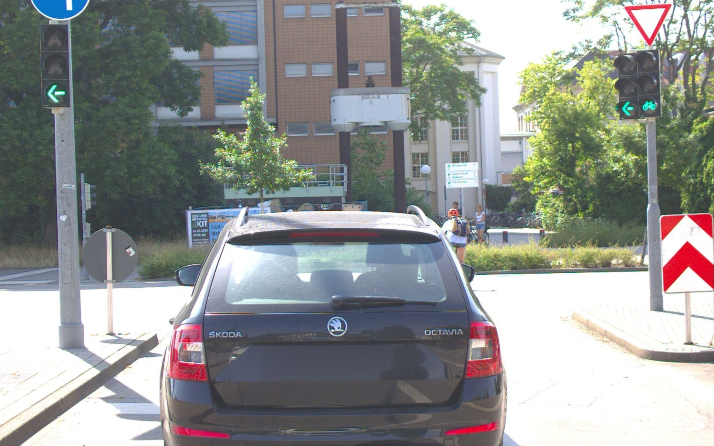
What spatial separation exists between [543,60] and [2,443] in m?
72.6

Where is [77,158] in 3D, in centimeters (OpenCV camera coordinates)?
(-1100, -238, 5067)

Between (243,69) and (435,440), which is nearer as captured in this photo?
(435,440)

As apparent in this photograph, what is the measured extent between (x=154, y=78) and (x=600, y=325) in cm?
3989

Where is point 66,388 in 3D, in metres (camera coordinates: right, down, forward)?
(-2.21, 1.30, 9.79)

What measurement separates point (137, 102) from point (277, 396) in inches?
1860

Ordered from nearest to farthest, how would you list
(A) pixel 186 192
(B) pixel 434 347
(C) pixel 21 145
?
(B) pixel 434 347
(C) pixel 21 145
(A) pixel 186 192

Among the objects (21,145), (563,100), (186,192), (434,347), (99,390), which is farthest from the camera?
(563,100)

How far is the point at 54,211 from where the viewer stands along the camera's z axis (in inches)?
2193

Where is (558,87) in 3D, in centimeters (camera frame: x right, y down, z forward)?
(1234, -785, 7703)

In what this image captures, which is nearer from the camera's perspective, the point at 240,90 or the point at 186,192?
the point at 186,192

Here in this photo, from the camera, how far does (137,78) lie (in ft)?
172

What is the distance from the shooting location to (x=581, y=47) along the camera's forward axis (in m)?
68.1

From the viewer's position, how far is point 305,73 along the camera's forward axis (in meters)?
78.2

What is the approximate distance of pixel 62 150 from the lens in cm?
4927

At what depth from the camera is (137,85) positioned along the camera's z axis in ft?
173

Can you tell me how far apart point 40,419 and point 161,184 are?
4403cm

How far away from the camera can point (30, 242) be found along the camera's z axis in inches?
2443

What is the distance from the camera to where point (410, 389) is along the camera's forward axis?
5.47 metres

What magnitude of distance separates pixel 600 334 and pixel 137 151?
42.5 meters

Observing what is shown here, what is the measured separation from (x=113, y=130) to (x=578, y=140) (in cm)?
3314

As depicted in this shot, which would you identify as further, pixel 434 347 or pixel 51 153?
pixel 51 153

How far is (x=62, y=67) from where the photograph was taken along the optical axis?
164ft
